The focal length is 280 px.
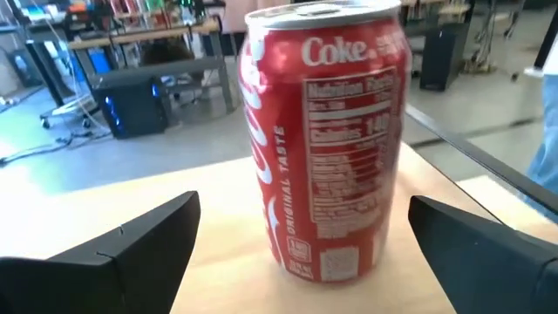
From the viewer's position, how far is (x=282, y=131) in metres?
0.100

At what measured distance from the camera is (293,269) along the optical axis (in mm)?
146

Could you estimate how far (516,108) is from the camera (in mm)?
2414

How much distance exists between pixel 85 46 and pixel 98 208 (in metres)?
2.883

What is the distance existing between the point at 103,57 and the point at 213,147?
154.3cm

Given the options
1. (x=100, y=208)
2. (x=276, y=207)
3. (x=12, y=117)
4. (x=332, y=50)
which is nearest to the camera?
(x=332, y=50)

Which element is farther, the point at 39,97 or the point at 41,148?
the point at 39,97

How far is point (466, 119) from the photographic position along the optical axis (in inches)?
92.43

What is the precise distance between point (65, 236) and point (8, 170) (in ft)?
9.902

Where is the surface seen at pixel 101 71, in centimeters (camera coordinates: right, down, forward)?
(-177.8, -82.1, 271.1)

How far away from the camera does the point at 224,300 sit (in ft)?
0.461

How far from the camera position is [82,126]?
290.0cm

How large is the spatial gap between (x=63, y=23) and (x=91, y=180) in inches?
61.97

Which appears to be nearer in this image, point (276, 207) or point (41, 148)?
point (276, 207)

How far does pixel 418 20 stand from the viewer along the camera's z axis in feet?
9.826

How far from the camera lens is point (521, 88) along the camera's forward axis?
2.734 meters

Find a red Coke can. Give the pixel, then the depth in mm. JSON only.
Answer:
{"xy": [324, 139], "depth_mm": 98}

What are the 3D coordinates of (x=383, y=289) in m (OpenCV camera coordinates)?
(0.048, 0.065, 0.137)
